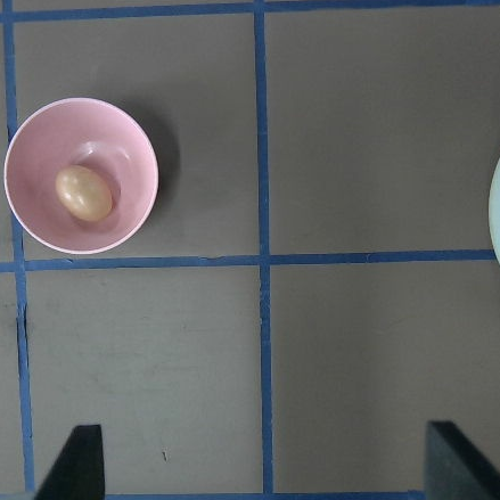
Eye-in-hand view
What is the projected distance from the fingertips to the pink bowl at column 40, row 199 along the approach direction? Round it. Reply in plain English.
I'd say 13 in.
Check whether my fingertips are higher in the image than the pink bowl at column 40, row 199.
No.
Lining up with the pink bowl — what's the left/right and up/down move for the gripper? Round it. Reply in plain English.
The offset is 7 in to the left and 3 in up.
